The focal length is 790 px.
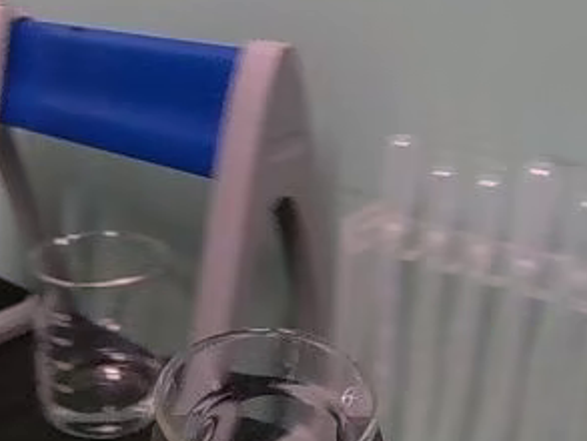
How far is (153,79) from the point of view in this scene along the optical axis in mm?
430

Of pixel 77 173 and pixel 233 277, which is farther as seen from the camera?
pixel 77 173

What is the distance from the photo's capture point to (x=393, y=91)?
0.46 m

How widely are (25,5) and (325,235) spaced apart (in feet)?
1.11

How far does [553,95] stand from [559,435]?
0.19m

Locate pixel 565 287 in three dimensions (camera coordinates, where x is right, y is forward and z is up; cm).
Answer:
(12.2, 36.7, -3.0)

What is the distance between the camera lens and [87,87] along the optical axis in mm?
459

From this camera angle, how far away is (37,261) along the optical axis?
0.52 meters

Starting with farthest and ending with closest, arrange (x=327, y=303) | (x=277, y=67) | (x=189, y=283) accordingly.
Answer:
(x=189, y=283) > (x=327, y=303) > (x=277, y=67)

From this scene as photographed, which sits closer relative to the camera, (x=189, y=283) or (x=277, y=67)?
(x=277, y=67)

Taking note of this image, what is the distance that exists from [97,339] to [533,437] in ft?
0.89

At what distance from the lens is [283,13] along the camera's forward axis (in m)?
0.48

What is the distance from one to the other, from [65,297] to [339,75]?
217 millimetres

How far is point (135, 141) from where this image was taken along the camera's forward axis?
438 millimetres

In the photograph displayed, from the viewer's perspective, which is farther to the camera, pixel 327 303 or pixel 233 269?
pixel 327 303

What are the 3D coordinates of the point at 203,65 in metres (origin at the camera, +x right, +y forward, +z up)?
(-0.048, 0.412, 0.082)

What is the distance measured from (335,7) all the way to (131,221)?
26.1cm

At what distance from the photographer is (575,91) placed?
1.303 ft

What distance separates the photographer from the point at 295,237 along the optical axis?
451 mm

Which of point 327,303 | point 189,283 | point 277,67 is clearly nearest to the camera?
point 277,67

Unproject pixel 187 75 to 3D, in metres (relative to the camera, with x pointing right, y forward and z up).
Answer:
(-0.057, 0.417, 0.078)

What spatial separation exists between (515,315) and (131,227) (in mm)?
317

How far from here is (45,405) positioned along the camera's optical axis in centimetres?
53.1
